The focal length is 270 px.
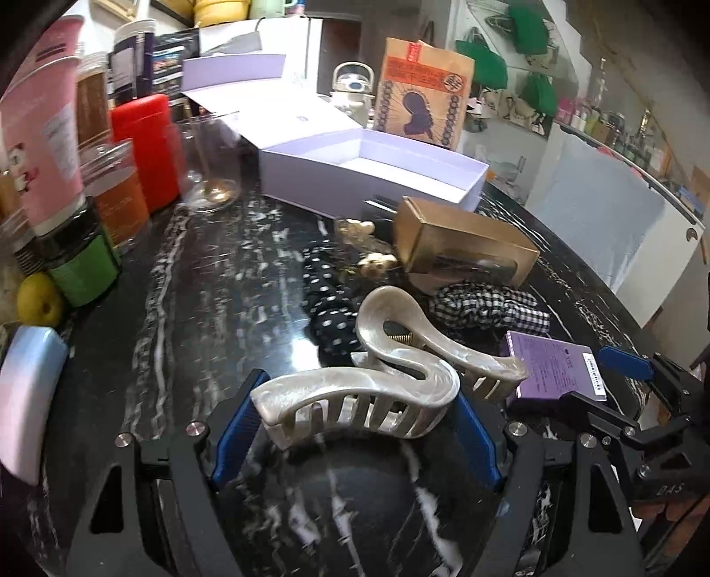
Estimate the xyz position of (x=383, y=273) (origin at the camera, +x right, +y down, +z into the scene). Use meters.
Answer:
(0.020, -0.018, 0.180)

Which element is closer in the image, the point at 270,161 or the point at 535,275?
the point at 535,275

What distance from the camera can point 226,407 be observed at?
8.1 centimetres

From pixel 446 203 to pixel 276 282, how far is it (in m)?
0.145

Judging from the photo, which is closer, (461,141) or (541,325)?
(541,325)

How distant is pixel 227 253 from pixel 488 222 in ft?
0.694

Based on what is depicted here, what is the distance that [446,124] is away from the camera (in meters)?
0.377

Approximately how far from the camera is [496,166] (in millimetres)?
1833

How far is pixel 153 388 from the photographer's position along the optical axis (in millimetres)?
125

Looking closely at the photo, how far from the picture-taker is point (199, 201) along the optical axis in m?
0.253

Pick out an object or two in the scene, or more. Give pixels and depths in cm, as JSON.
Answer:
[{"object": "red canister", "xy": [147, 147], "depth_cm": 21.0}]

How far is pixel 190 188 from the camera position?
240 mm

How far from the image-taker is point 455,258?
0.521ft

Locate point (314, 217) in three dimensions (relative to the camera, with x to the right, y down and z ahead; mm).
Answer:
(-41, -86, 271)

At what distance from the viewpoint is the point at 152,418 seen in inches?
4.41

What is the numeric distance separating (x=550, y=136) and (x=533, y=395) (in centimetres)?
192.9

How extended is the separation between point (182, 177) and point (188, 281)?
0.134 m
